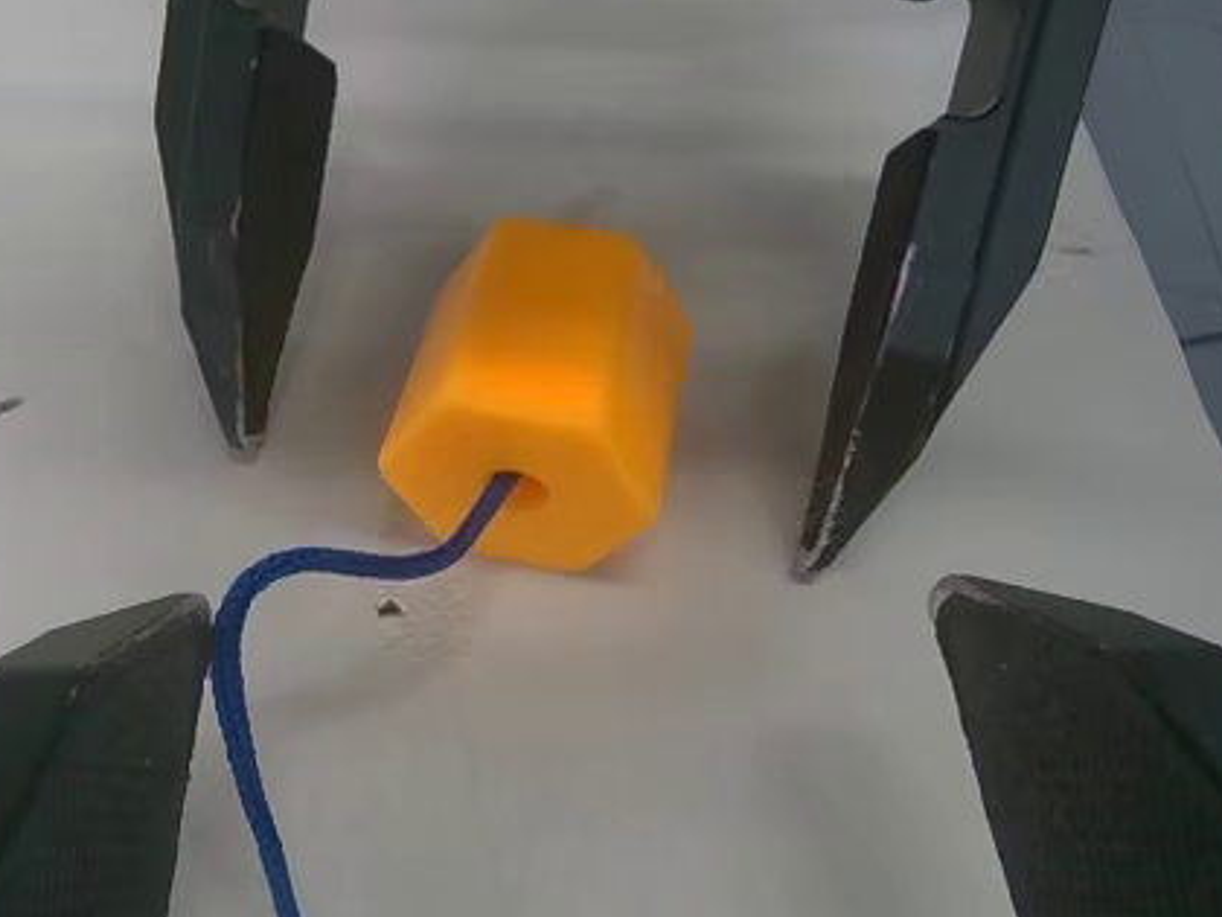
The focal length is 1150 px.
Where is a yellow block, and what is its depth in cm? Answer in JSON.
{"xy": [545, 376], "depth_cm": 12.0}
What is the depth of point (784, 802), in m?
0.120
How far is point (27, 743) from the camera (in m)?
0.069
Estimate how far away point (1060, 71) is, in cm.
11.7
